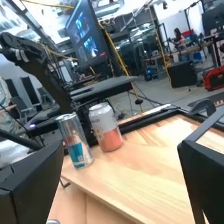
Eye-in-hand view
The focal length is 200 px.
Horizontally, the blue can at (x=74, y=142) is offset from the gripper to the left.
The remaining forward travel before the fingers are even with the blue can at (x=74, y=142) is 32.9 cm.
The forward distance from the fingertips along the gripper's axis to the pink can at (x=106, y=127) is 38.2 cm.
